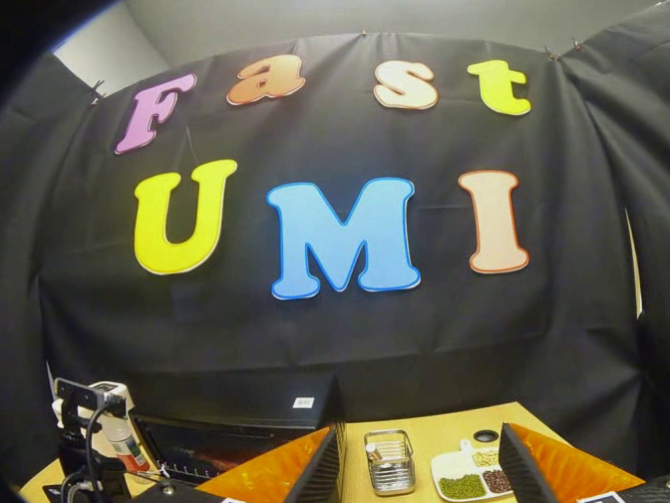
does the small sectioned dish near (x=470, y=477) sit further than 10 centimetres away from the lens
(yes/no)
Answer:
Yes.
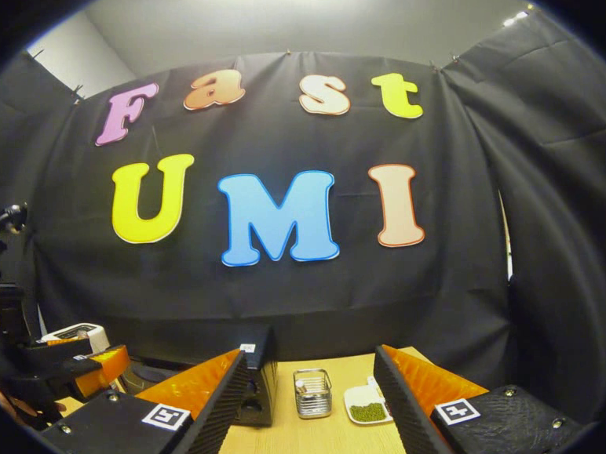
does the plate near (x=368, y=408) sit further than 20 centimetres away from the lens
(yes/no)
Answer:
Yes.
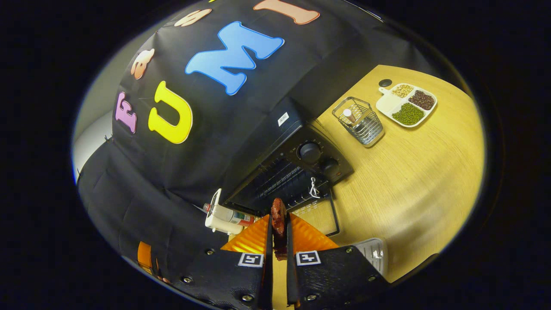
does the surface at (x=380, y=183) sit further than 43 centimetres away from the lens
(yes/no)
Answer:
No.
